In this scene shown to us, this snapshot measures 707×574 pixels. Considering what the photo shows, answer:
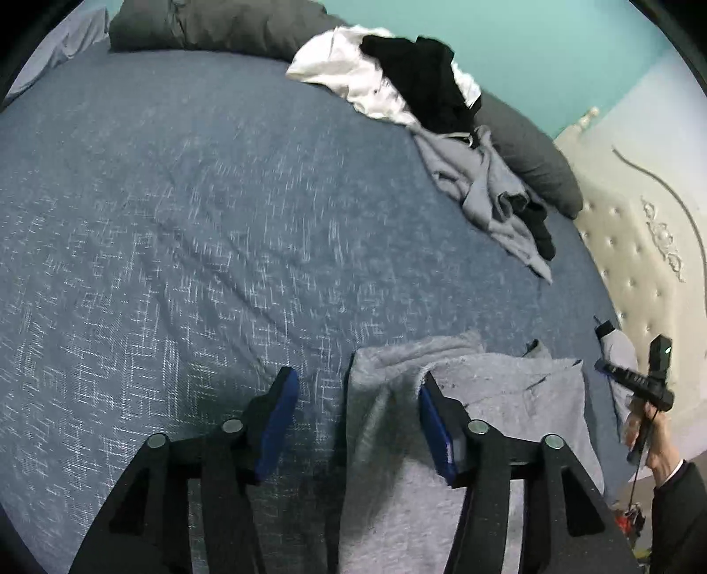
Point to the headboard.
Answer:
[640, 247]

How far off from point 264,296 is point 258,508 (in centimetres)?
15.0

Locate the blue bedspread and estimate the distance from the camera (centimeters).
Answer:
[199, 220], 19.2 centimeters

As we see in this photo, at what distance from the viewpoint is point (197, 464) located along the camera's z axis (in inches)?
2.36

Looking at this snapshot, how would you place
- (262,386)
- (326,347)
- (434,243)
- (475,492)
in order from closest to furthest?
(475,492) < (262,386) < (326,347) < (434,243)

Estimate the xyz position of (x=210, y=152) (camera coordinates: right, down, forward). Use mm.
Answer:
(-152, -159, 230)

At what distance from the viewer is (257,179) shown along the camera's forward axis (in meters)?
0.243

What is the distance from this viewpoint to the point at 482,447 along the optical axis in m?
0.062

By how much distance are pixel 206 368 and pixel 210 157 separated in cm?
21.5

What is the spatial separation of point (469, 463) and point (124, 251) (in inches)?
9.51

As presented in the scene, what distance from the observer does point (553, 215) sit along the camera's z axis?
2.585ft

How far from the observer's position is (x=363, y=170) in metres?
0.332

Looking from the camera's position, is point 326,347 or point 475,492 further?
point 326,347

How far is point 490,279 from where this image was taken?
36.1 centimetres

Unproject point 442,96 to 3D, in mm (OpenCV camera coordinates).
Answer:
(197, -452, 451)

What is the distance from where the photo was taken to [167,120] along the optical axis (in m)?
0.222

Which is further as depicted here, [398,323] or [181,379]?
[398,323]

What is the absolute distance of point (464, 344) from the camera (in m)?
0.243

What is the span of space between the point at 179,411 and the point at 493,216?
0.536 m

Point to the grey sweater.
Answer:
(500, 397)
